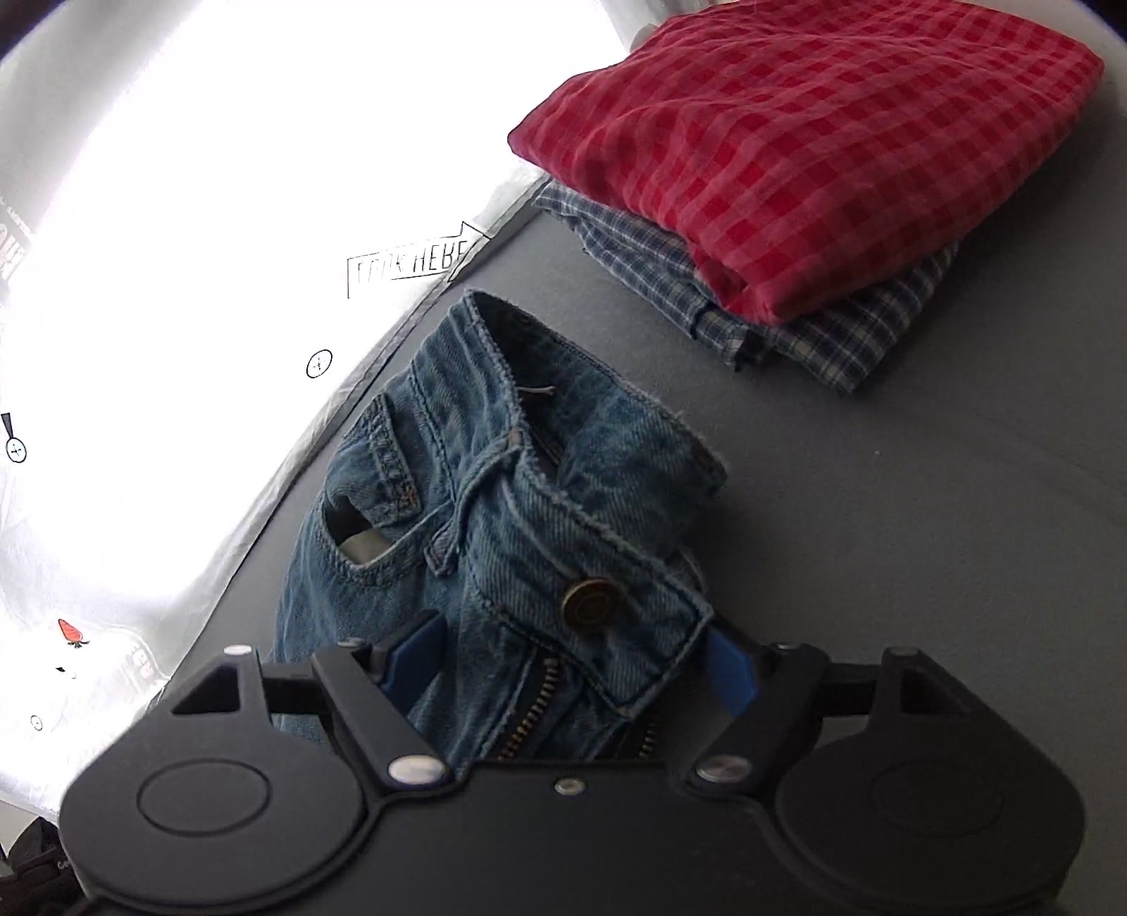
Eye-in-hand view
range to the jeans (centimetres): 13
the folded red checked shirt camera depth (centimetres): 12
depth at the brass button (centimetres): 12
